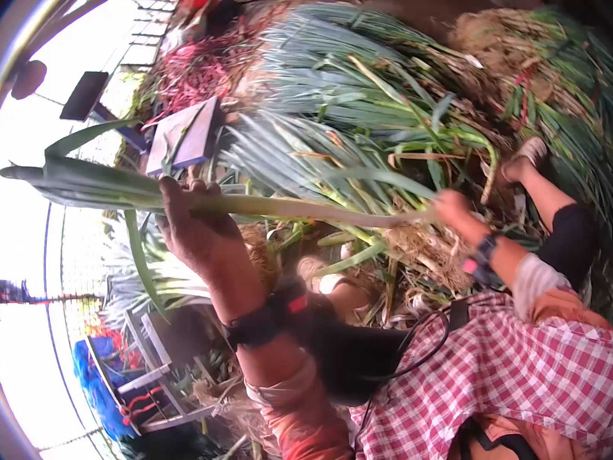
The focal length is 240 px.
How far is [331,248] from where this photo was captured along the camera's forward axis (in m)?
0.707

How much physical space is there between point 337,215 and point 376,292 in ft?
1.441

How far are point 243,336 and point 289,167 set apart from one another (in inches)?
22.24

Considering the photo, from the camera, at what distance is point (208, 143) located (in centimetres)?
83.5

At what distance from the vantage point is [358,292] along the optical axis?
596mm

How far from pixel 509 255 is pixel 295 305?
1.071ft

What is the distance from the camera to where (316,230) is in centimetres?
69.9

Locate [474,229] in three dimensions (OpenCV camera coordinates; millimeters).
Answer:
(297, -3, 342)

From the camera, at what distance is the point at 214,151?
0.832m

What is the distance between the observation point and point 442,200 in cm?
42.6

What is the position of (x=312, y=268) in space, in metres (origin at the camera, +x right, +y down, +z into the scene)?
(0.016, 0.107, 0.662)

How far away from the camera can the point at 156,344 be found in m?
0.530

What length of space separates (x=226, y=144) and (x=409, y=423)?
1.088m

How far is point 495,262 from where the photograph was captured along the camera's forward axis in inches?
11.60

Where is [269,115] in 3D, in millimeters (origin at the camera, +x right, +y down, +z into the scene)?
(-131, -391, 740)

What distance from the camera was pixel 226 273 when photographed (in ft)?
0.648

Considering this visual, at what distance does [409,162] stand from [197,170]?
0.776 metres
